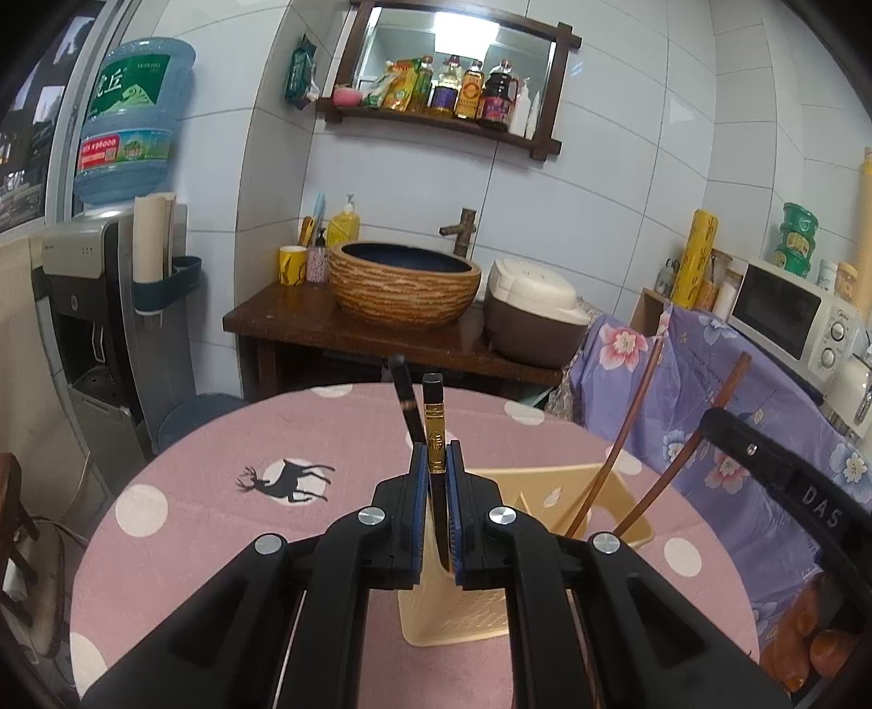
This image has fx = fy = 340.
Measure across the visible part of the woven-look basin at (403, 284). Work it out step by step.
Real span ≈ 34.5 cm
Edges: (328, 278), (474, 296)
Span in pixels = sqrt((474 - 328)^2 + (296 - 278)^2) = 147 px
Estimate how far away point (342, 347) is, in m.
0.684
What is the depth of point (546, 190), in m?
0.955
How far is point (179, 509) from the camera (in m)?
0.244
